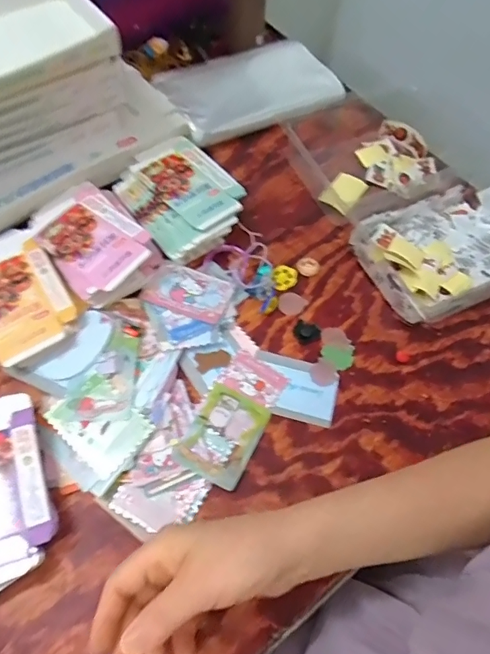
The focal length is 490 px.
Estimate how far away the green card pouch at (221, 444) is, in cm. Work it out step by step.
Opposite edges: (245, 396), (199, 474)
Physical size ≈ 8.6 cm
Size in the image = √((245 − 199)² + (474 − 396)²) = 91 px
Distance = focal length × physical size / size in the image = 490 × 8.6 / 91 = 46.3 cm
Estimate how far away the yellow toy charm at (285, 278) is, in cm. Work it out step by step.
Opposite edges: (284, 264), (284, 291)
Physical size ≈ 3.1 cm
Size in the image = 291 − 264 = 27 px
Distance = focal length × physical size / size in the image = 490 × 3.1 / 27 = 56.3 cm
